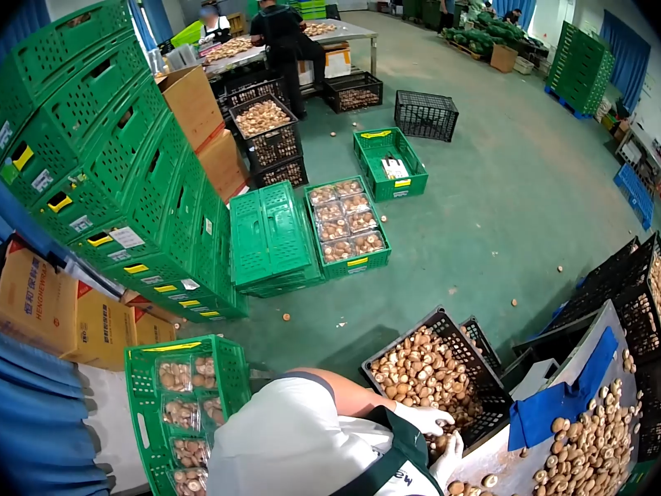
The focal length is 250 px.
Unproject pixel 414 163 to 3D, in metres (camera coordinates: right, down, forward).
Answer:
(0.620, -0.627, 1.736)

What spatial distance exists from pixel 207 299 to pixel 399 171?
1.564 metres

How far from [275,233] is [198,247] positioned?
0.428m

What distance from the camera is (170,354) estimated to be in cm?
73.2

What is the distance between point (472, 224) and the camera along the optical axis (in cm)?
159.5

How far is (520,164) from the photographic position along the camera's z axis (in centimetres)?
142.9

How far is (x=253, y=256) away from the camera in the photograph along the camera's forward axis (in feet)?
4.078

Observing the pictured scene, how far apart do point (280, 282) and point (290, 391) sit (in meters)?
1.031

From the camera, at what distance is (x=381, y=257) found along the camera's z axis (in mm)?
1432

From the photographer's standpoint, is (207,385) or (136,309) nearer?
(207,385)

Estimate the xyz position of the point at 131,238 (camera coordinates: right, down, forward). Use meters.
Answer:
(-0.606, -0.030, 0.597)

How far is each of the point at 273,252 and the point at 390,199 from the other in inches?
37.13

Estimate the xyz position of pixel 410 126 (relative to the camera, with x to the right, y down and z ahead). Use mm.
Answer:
(719, -1089, 2014)

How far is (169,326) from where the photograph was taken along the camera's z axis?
1340mm

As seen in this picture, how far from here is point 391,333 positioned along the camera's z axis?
132.5 cm

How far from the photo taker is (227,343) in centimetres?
70.4

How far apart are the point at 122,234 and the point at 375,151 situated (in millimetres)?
1807

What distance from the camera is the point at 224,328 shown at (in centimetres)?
138.9

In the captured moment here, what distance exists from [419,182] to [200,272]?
1470mm

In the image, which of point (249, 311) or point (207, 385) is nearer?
point (207, 385)
